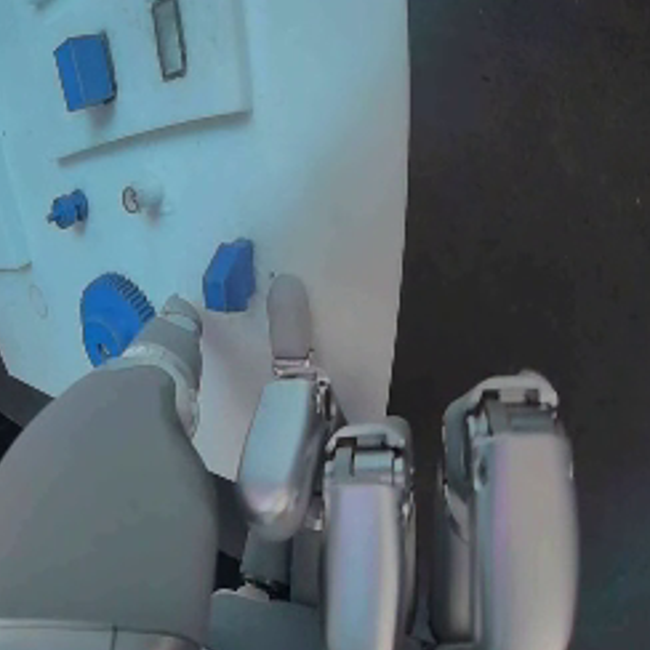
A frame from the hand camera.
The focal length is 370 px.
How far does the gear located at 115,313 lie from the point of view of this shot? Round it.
17 centimetres
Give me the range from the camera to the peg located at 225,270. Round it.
14 centimetres
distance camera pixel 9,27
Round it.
12 centimetres
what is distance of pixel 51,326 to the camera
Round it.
22 centimetres
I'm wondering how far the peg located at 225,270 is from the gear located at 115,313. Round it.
8 centimetres
